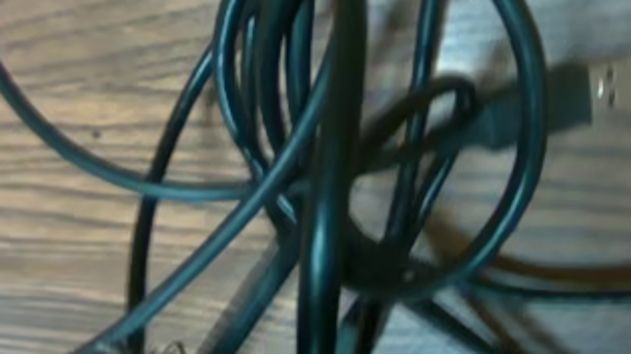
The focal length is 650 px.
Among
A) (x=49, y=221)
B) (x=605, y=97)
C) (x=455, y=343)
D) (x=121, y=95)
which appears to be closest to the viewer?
(x=605, y=97)

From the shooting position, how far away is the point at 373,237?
183mm

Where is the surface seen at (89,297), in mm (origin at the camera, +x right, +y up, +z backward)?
(-78, -41, -227)

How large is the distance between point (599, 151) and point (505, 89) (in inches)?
1.08

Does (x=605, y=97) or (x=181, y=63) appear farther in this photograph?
(x=181, y=63)

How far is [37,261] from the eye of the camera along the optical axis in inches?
9.12

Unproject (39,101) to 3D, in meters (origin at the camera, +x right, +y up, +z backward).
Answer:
(-0.092, 0.025, -0.215)

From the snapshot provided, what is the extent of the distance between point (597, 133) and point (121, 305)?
159 millimetres

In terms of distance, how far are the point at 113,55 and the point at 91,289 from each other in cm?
8.1

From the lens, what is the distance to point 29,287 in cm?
23.6

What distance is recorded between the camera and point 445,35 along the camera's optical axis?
0.538 feet

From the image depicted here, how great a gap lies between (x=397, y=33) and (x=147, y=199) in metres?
0.096

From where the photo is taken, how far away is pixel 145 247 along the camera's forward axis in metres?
0.213

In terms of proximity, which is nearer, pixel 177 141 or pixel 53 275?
pixel 177 141

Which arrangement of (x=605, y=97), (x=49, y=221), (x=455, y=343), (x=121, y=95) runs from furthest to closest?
(x=49, y=221), (x=121, y=95), (x=455, y=343), (x=605, y=97)

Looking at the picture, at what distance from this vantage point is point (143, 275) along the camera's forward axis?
21.5cm

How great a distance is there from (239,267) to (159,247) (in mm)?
29

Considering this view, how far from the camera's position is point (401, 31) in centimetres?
16.7

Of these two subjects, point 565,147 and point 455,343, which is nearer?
point 565,147

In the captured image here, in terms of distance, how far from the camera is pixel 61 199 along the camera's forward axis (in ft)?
0.726

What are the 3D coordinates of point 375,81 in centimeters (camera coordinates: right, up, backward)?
(1.6, 2.6, -17.3)

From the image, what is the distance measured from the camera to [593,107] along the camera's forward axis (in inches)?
6.12

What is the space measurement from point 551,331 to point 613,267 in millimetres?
24
